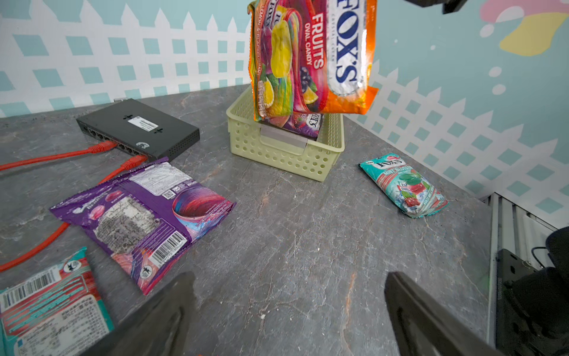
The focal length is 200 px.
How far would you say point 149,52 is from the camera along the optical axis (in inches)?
17.91

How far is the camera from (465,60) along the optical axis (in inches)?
18.27

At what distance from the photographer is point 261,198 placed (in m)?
0.33

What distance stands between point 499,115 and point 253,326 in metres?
0.64

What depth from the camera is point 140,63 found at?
45.6 centimetres

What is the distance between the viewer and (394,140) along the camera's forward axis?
0.64 metres

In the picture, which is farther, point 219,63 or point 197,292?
point 219,63

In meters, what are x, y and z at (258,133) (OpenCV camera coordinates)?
(-0.049, -0.061, 0.339)

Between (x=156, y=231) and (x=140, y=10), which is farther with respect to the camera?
(x=140, y=10)

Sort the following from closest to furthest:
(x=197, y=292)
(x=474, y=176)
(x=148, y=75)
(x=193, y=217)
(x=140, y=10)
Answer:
(x=197, y=292) → (x=193, y=217) → (x=140, y=10) → (x=148, y=75) → (x=474, y=176)

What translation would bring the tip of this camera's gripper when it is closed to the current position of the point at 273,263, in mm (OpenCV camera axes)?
(-18, 62, 167)

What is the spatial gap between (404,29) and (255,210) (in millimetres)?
584

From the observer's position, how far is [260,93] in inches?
9.78

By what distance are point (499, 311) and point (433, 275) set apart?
9.1 cm

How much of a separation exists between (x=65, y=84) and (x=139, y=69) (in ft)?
0.43

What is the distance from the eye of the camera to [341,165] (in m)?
0.45

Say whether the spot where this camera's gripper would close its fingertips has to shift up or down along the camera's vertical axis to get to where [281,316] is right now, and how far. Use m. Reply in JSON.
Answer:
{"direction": "down", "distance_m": 0.100}

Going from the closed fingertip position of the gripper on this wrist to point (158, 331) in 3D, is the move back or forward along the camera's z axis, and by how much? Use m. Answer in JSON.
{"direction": "back", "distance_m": 0.023}

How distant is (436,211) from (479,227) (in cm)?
9.6

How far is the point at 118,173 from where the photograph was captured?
11.68 inches

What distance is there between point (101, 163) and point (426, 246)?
0.54 meters

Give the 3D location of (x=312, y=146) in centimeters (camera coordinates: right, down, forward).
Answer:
(4.2, -4.0, 32.6)

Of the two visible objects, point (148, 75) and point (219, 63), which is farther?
point (219, 63)

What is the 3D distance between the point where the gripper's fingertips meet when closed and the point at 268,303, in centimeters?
16.3

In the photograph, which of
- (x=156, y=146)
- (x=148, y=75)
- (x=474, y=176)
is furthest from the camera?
(x=474, y=176)

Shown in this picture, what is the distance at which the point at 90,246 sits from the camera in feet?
0.76

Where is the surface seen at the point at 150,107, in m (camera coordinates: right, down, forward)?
(-0.272, -0.120, 0.394)
